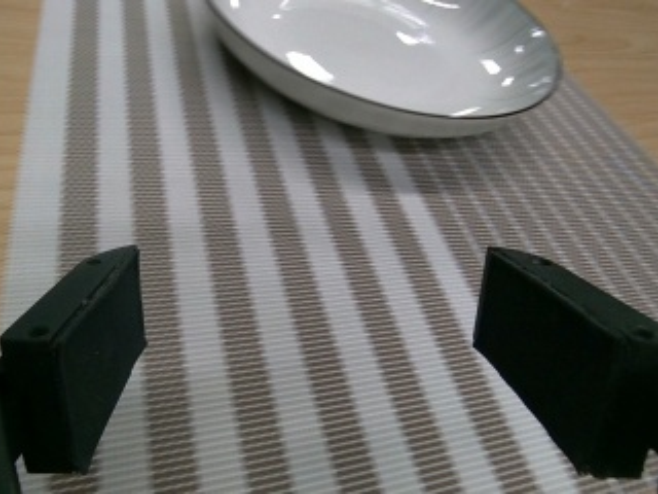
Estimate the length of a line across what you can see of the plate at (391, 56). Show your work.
True span ≈ 14.5 cm
Opposite edges: (249, 68), (562, 68)
Span in the image = 562 - 249 = 313 px
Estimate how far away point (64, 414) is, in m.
0.06
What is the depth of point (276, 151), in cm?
18.3
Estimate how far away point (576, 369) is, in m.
0.07
